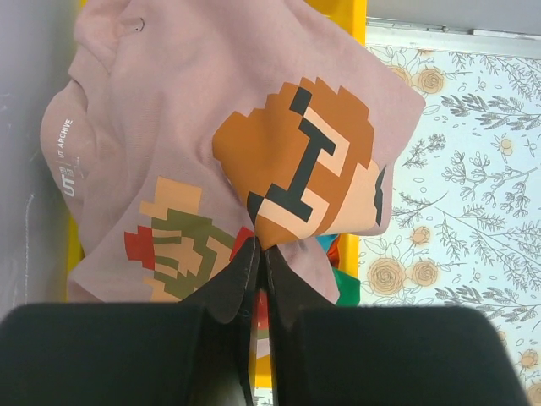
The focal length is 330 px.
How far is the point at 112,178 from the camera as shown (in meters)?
0.187

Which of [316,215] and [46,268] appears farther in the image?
[46,268]

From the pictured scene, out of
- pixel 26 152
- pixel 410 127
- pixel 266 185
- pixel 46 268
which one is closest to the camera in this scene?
pixel 266 185

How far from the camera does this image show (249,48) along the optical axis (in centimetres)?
15.7

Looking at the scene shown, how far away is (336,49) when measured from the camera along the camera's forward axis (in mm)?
166

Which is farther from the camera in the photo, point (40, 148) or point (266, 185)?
point (40, 148)

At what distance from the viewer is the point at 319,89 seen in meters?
0.153

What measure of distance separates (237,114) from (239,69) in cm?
2.4

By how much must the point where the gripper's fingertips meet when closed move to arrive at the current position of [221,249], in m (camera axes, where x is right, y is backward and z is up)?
(-0.018, -0.007, -0.002)

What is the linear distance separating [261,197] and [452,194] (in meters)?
0.291

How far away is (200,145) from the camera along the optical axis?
15.5 cm

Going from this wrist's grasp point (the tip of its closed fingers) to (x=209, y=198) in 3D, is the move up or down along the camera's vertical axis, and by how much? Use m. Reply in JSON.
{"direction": "up", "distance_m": 0.022}

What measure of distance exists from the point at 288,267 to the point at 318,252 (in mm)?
46

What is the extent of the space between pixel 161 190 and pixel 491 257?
349 millimetres

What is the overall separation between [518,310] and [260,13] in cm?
38.5

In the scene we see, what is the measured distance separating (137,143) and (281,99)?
77 mm

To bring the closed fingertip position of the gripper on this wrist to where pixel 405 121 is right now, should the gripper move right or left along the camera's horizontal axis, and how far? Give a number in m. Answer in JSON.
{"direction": "right", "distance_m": 0.078}

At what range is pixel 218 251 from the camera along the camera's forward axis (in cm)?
15.7

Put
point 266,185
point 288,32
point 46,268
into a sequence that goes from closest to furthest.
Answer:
point 266,185, point 288,32, point 46,268

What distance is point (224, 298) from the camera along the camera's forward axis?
0.268ft

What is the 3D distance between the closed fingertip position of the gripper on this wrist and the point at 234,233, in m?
0.014

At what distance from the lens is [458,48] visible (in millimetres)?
351

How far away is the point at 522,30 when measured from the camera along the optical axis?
0.360 meters

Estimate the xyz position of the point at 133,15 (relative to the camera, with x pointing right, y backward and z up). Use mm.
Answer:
(-73, -184, 107)

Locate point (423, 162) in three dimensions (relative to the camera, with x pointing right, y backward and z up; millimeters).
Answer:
(167, -346, 45)

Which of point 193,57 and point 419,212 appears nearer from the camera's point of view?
point 193,57

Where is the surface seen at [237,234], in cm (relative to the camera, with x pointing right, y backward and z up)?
(-1.2, -15.3, -1.3)
